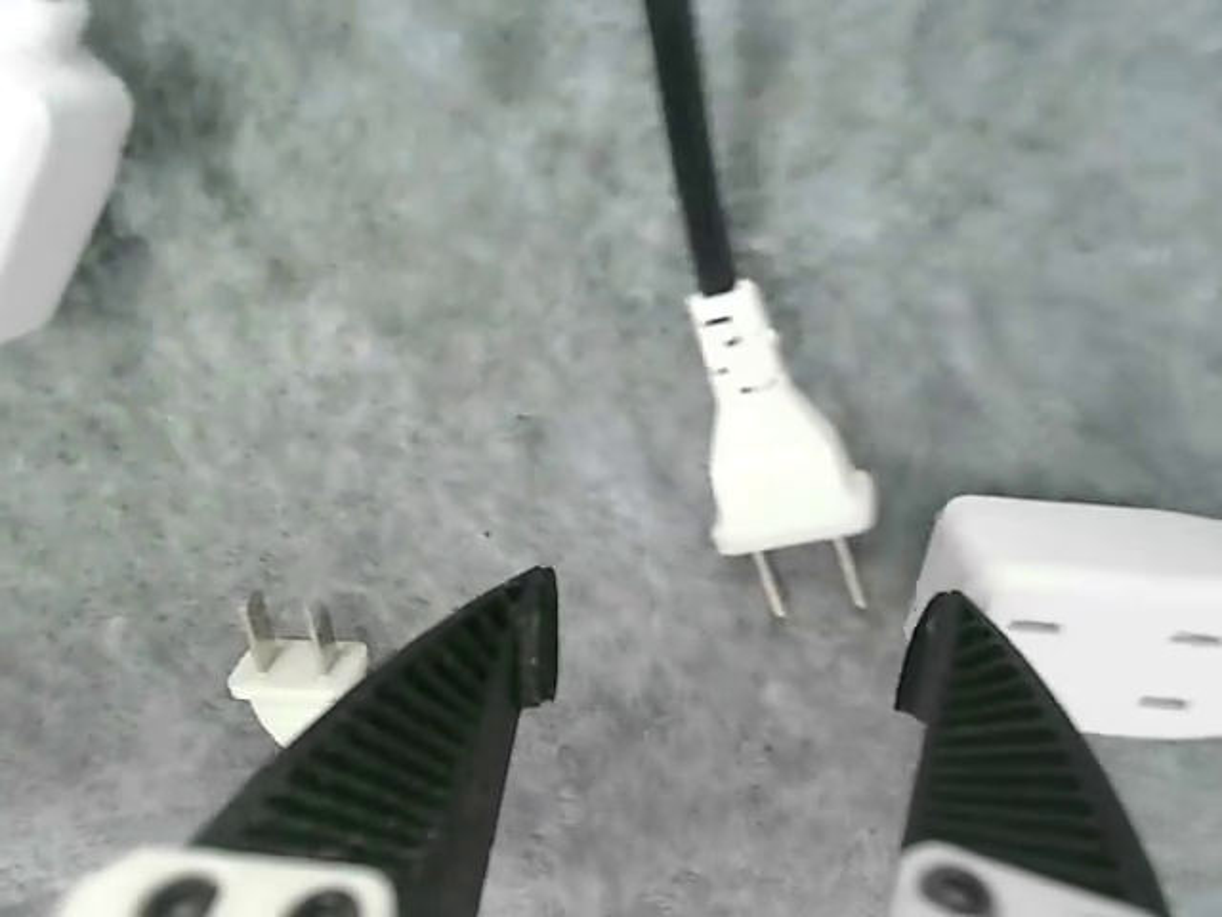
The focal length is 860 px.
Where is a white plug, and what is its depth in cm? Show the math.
Pixel: (291, 679)
Edges: (240, 700), (329, 616)
Apparent span = sqrt((329 - 240)^2 + (700 - 616)^2) = 122 px
Physical span ≈ 2.4 cm
Depth = focal length * physical span / apparent span = 860 * 2.4 / 122 = 16.9 cm
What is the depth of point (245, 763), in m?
0.20
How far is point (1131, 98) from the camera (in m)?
0.11
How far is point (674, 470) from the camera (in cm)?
14.3
